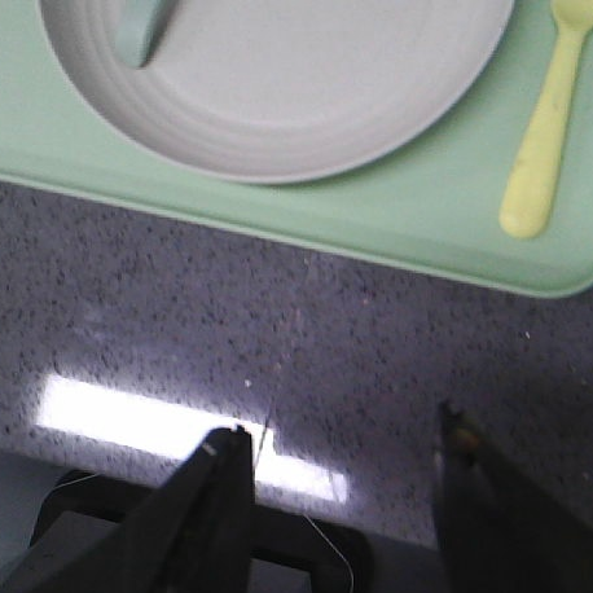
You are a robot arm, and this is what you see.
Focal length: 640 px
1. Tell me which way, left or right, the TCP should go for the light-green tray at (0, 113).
left
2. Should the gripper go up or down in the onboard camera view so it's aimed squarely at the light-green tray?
up
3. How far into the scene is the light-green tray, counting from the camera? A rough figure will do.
32 cm
